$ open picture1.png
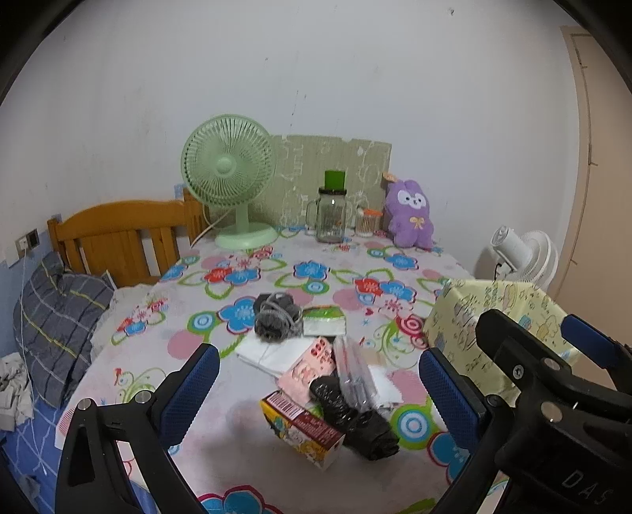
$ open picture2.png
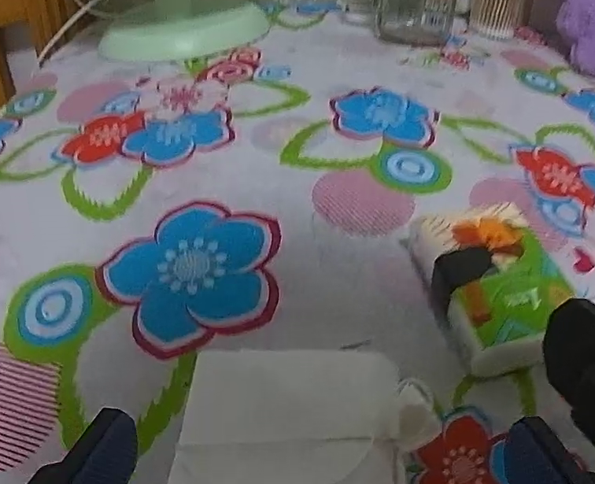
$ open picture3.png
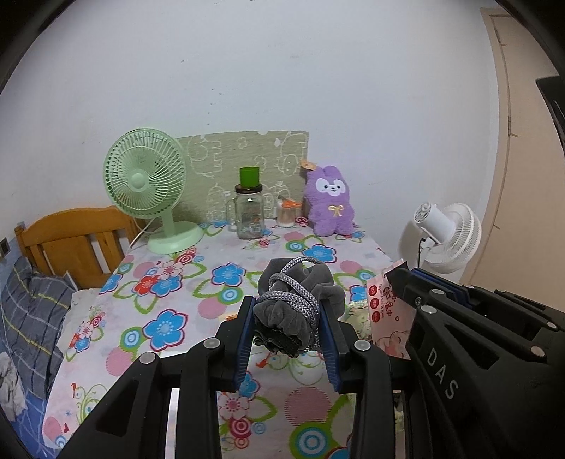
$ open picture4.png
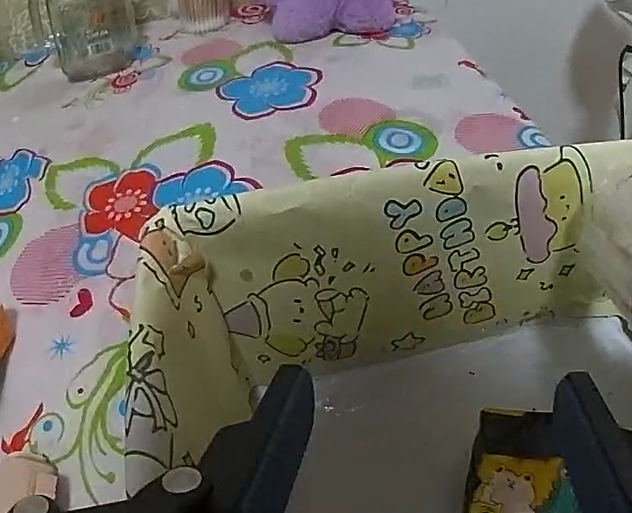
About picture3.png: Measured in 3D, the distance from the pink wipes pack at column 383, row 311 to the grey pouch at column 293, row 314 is 9 centimeters.
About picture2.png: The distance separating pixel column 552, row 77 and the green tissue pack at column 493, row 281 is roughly 34 centimeters.
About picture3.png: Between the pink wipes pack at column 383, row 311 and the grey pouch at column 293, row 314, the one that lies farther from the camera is the pink wipes pack.
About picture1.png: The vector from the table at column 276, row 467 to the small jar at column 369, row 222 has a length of 63 centimeters.
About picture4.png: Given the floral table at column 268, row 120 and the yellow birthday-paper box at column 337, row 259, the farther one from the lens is the floral table.
